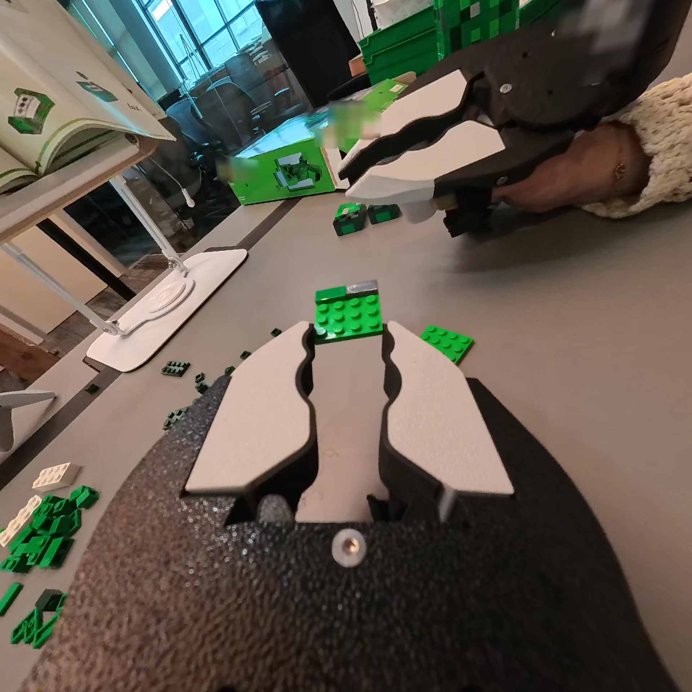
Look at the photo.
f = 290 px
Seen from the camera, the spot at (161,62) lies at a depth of 481.4 cm.
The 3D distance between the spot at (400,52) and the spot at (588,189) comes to 56.4 cm.
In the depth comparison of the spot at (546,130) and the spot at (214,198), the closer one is the spot at (546,130).
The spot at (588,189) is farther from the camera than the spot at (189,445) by 12.7 cm.
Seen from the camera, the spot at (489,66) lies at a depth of 17.0 cm.
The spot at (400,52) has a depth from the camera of 54.3 cm.
